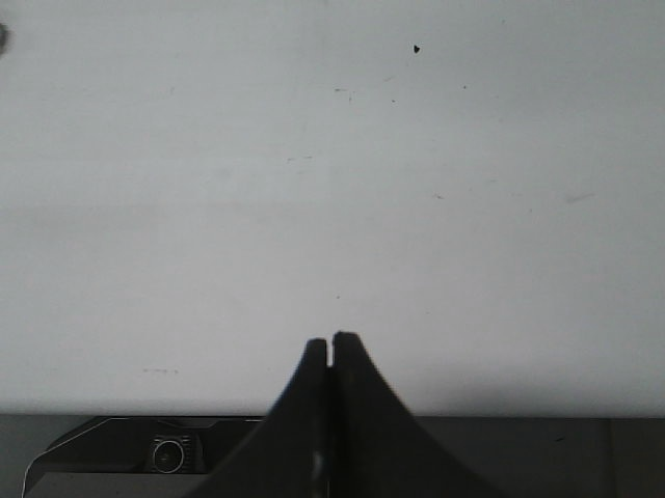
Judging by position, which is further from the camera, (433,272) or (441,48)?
(441,48)

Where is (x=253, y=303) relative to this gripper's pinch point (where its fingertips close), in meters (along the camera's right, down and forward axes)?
(-0.048, 0.008, 0.187)

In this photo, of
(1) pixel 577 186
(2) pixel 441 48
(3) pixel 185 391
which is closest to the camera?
(3) pixel 185 391

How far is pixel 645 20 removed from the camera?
33.9 centimetres

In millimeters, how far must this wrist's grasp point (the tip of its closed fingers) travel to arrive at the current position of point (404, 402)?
189

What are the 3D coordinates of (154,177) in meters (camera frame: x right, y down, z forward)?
(-0.109, -0.037, 0.322)

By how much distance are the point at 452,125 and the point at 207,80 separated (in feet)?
0.528

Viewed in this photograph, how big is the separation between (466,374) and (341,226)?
112mm

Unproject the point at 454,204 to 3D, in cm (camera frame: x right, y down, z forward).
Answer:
(7.7, -2.0, 31.4)

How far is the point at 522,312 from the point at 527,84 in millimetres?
146

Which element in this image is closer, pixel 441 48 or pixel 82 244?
pixel 82 244

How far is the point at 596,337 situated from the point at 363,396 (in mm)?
258

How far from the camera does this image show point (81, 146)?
0.327m

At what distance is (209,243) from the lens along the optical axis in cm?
31.2

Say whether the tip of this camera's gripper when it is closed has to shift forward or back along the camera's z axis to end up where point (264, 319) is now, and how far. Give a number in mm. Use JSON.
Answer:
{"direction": "forward", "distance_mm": 185}

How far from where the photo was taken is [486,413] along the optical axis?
28.8cm

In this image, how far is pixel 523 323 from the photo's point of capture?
29.8cm

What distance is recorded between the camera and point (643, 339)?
29.5 cm

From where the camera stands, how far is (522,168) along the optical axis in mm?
318

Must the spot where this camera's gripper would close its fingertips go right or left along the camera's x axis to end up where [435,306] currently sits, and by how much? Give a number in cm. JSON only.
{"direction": "right", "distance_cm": 6.0}

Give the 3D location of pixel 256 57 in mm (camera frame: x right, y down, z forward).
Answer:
(-48, -118, 338)

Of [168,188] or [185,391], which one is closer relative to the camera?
[185,391]

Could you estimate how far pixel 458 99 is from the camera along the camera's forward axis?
1.080 ft

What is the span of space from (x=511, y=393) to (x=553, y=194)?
12.2 cm

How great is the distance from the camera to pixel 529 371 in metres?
0.292

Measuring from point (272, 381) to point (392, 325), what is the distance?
0.250 feet

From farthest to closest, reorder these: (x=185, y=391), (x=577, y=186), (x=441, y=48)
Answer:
(x=441, y=48), (x=577, y=186), (x=185, y=391)
